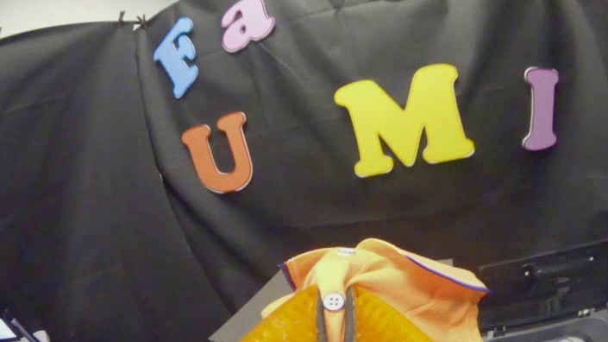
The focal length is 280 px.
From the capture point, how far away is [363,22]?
699 millimetres

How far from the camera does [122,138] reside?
2.968 feet

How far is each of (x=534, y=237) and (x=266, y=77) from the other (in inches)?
43.50

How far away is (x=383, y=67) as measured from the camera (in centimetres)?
71.8

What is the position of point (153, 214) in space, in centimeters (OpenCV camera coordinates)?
(-59.8, 19.0, 96.8)

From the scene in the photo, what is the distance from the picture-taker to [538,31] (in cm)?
50.2

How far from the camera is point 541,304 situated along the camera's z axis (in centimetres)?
35.0

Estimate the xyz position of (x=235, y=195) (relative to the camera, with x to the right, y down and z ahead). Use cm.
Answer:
(-25.1, 10.2, 99.7)

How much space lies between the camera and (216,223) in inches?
41.35

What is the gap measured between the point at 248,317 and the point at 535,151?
0.913m

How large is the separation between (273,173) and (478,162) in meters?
0.647

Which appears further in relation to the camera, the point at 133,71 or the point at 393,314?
the point at 133,71

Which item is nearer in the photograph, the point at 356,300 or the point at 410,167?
the point at 356,300

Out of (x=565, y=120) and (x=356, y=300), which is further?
(x=565, y=120)

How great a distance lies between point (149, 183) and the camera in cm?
98.9

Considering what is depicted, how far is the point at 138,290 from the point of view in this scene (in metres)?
0.790

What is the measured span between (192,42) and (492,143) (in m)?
1.112
